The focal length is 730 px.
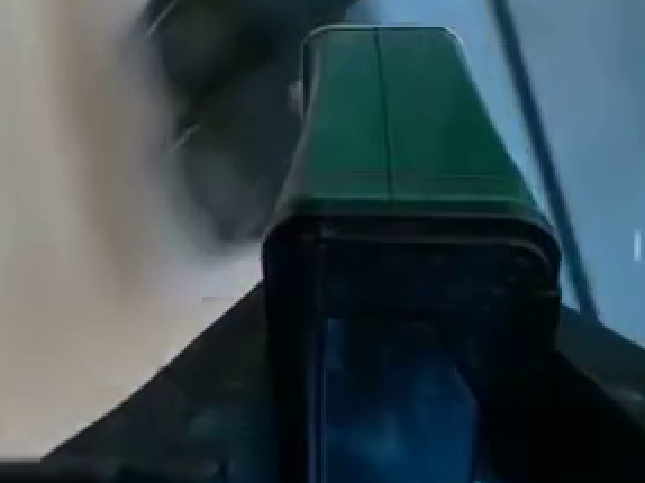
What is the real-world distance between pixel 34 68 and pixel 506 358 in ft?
0.798

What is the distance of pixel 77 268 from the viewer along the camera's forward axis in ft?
0.881

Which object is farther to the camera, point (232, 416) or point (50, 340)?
point (50, 340)

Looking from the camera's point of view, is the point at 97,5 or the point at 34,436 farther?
the point at 97,5

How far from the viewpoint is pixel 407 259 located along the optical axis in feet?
0.244

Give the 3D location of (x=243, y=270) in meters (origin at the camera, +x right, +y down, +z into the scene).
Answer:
(-0.033, 0.012, 0.304)

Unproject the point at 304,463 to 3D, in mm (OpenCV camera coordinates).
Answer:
(-2, 25, 82)

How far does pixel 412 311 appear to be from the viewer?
7.6cm

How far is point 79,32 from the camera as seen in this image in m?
0.282

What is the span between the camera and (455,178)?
81mm

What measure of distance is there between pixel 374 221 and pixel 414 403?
0.83 inches

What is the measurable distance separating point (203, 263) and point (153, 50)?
88 mm

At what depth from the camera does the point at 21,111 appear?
0.265 meters

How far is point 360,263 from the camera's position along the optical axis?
2.93 inches

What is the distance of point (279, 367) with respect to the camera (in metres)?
0.080

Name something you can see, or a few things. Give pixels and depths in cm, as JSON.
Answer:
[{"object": "dark boxy spice block", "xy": [405, 219], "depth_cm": 7.4}]

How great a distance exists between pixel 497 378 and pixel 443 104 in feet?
0.130

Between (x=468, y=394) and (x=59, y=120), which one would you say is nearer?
(x=468, y=394)
